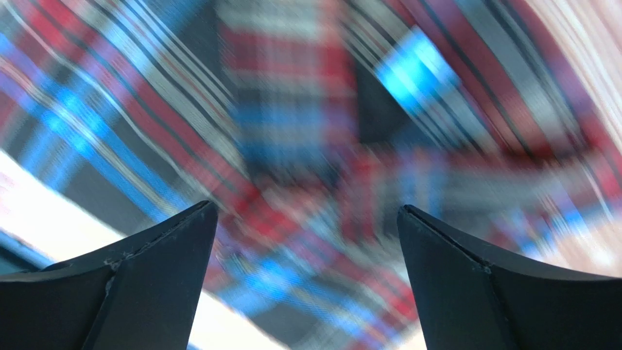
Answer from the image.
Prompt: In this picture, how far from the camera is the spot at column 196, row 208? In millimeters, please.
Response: 134 millimeters

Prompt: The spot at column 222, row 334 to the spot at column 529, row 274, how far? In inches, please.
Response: 10.1 inches

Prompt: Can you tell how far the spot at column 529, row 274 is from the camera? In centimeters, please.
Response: 6.3 centimeters

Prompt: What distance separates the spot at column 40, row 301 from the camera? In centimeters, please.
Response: 5.4 centimeters

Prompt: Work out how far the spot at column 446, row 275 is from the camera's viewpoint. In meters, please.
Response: 0.096 meters

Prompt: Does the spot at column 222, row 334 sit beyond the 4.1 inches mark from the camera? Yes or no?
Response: Yes

